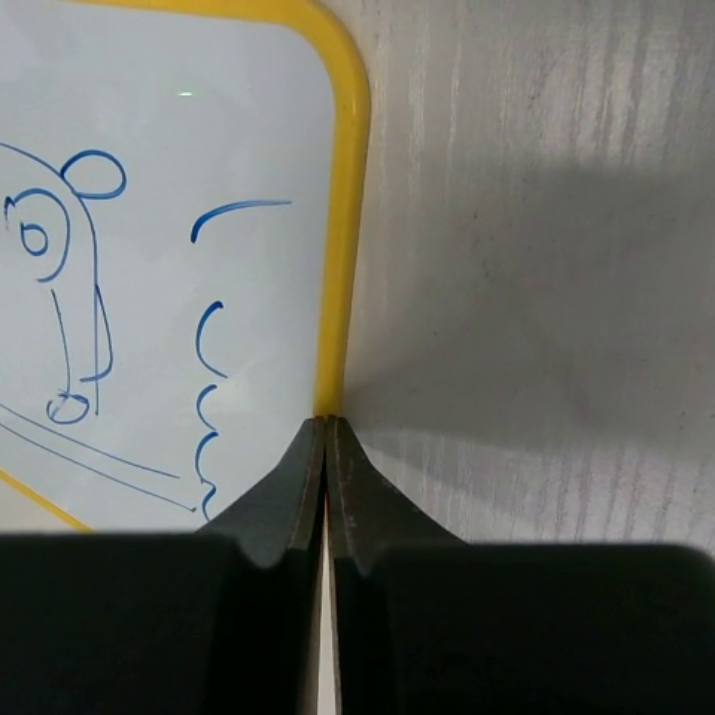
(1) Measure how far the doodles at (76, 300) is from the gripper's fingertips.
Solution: The doodles at (76, 300) sits 0.095 m from the gripper's fingertips.
